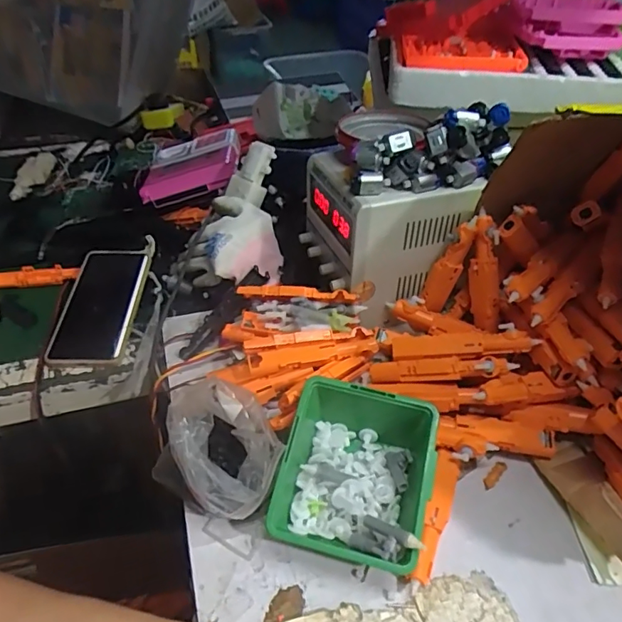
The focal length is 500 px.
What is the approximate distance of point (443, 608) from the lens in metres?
0.362

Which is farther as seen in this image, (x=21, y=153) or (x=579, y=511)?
(x=21, y=153)

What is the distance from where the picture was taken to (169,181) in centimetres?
64.9

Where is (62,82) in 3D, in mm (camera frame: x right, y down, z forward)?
(-380, -348, 770)

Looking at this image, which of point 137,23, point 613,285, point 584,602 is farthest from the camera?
point 137,23

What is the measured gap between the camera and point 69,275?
61.7 centimetres

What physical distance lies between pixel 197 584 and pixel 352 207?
320 mm

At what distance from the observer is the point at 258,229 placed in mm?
538

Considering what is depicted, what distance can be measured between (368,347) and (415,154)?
175mm

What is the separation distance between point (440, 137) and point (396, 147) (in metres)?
0.037

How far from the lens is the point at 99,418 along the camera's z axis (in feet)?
3.241

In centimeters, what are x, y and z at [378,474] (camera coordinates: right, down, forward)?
(5.5, 13.3, 41.0)

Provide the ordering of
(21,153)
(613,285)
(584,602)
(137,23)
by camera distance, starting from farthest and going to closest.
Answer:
(21,153) → (137,23) → (613,285) → (584,602)

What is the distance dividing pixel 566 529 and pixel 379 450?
0.158 meters

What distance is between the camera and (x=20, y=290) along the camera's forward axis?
1.995ft

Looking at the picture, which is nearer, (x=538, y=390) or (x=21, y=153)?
(x=538, y=390)

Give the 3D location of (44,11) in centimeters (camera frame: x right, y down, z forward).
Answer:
(-35.5, -39.9, 67.1)

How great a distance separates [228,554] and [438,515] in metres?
0.162

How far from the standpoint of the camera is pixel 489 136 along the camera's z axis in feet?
1.492

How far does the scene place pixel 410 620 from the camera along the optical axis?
0.355 m

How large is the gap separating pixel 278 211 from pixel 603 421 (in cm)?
40.4

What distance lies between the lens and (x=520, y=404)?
1.446 feet
